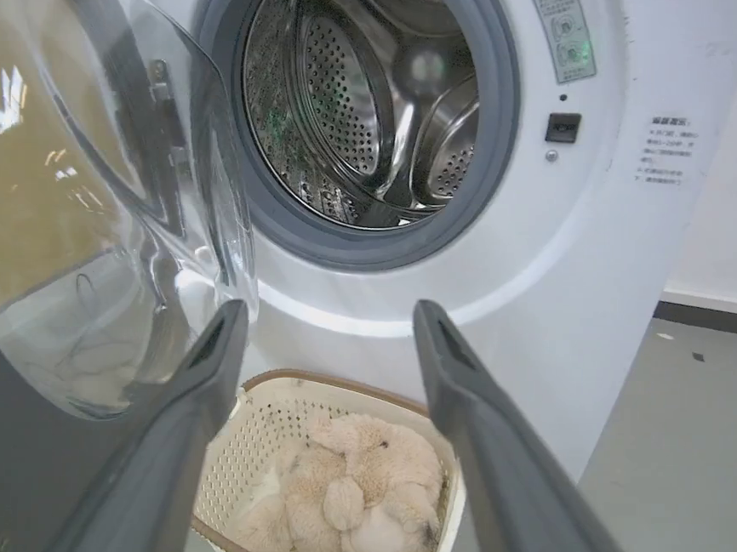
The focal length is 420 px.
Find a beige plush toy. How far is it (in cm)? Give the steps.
Location: (358, 496)
Edges: (323, 505), (441, 484)
Size in the image = √((441 − 323)² + (505 − 484)²) = 120 px
Physical size ≈ 13.0 cm
Distance = focal length × physical size ÷ size in the image = 420 × 13.0 ÷ 120 = 45.5 cm
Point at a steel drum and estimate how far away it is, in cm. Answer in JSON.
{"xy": [375, 113], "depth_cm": 76.0}
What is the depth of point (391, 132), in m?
0.765
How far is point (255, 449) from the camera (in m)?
0.601
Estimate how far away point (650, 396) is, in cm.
68.7
